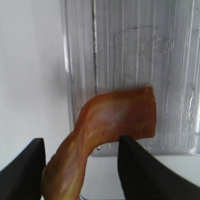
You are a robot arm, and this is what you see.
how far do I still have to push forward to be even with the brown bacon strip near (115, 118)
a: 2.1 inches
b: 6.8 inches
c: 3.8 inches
a: 2.1 inches
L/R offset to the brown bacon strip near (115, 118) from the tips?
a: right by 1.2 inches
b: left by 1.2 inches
a: right by 1.2 inches
